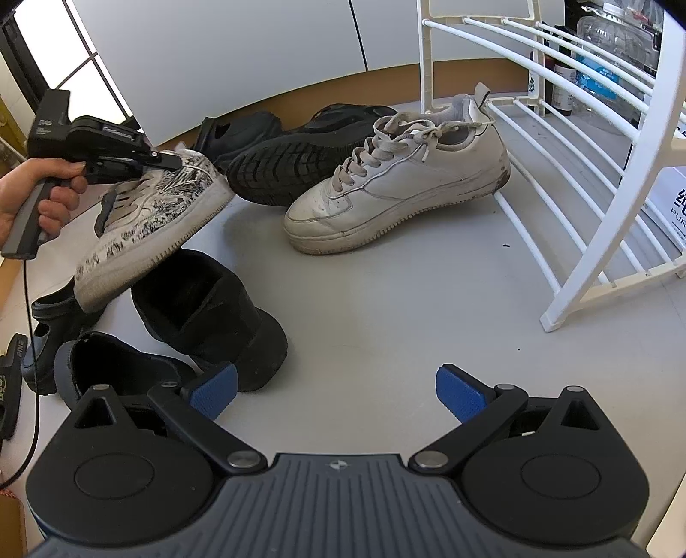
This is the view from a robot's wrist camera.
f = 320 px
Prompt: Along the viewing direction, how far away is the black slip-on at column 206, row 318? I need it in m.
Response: 0.260 meters, roughly.

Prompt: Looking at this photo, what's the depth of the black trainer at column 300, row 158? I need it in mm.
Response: 399 millimeters from the camera.

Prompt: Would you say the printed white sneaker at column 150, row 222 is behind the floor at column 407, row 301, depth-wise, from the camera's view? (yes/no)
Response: no

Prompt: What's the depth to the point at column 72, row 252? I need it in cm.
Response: 64.8 centimeters or so.

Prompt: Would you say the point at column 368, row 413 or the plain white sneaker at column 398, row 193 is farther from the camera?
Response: Probably the plain white sneaker at column 398, row 193.

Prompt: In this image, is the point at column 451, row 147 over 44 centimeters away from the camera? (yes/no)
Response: no

